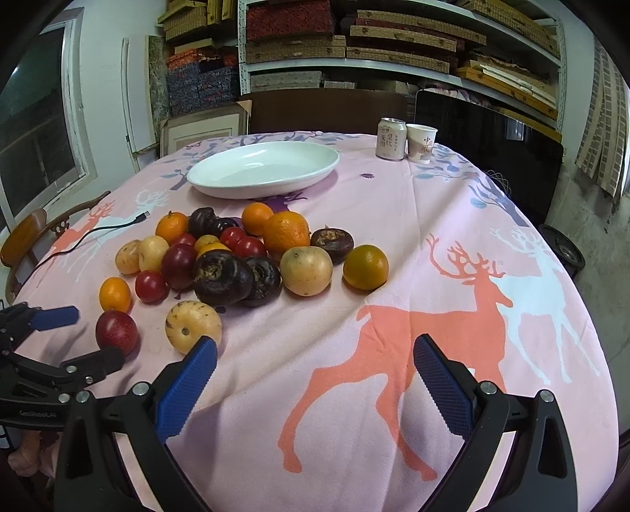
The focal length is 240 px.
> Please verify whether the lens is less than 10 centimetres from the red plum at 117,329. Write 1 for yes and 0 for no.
0
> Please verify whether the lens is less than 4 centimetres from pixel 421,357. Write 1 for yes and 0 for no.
0
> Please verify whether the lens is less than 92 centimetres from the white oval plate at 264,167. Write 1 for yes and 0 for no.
1
